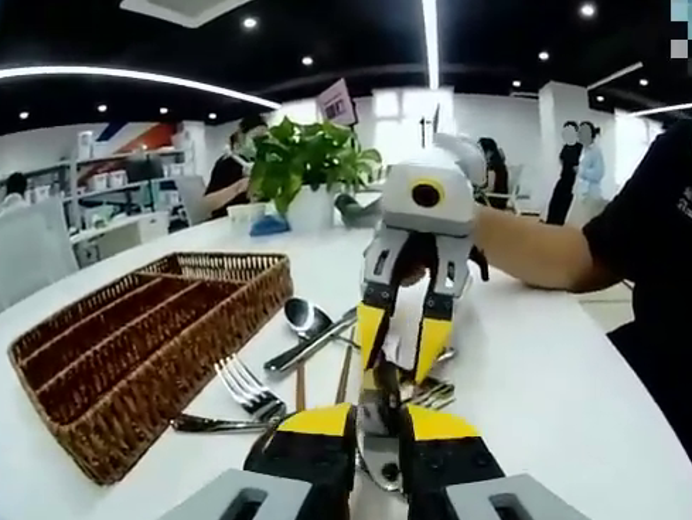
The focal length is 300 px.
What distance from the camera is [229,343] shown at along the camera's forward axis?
25.9 centimetres

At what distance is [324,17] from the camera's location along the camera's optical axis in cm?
238.4

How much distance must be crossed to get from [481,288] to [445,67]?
433.8cm

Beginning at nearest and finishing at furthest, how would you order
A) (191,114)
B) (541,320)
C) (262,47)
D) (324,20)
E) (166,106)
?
1. (541,320)
2. (324,20)
3. (262,47)
4. (166,106)
5. (191,114)

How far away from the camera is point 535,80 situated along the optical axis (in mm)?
3161

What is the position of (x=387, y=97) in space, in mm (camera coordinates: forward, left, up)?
(4394, -617, 2694)

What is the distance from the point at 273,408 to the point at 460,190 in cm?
20.8

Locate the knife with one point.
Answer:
(382, 381)

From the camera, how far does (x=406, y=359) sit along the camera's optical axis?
0.242 meters

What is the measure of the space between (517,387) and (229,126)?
6261mm

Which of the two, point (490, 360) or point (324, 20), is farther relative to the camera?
point (324, 20)

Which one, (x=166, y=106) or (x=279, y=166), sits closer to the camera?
(x=279, y=166)

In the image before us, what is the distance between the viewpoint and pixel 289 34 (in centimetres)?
269.5

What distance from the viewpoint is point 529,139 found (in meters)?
3.894

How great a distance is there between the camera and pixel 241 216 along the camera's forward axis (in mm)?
871

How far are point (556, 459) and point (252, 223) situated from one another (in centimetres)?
86.0

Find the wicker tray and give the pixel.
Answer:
(123, 388)

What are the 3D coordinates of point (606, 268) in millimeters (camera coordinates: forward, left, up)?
(293, -352, -12)

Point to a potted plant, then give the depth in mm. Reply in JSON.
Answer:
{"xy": [307, 162], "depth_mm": 701}

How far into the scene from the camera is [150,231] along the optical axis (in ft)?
7.984
